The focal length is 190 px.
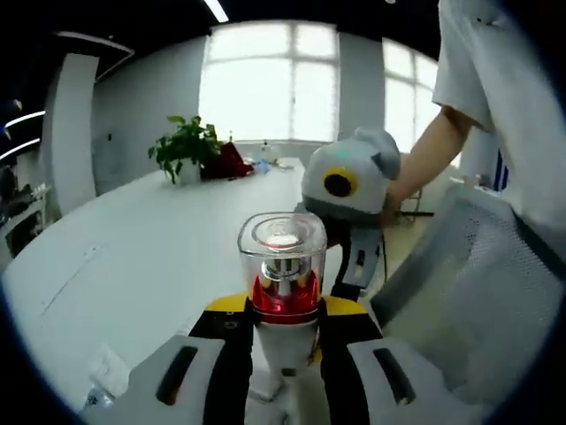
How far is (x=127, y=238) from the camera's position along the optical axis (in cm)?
34.5

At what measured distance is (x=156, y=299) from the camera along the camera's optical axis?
0.208m

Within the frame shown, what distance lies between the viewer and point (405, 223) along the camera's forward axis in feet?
7.588

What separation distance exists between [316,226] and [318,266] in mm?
20

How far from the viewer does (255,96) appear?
2028 mm

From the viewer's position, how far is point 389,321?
0.191 metres

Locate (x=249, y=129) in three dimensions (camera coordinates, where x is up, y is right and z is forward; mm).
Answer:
(1031, -468, 2193)

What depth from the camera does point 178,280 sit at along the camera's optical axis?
256mm

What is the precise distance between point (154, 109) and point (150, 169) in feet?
2.938

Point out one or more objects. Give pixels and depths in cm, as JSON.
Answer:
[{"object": "counter", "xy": [133, 257], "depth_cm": 28.6}, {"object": "pump bottle", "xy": [281, 283], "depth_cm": 7.9}]

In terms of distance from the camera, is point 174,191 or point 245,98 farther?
point 245,98

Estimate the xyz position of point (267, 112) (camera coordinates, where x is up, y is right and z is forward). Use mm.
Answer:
(1241, -241, 2116)

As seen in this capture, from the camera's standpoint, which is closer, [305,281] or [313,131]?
[305,281]

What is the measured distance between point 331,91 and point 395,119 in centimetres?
98.9

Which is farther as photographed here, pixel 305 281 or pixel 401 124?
pixel 401 124

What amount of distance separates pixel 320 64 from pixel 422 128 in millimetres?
1760

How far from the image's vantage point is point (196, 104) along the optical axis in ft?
6.403

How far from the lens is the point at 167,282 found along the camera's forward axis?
0.246 meters
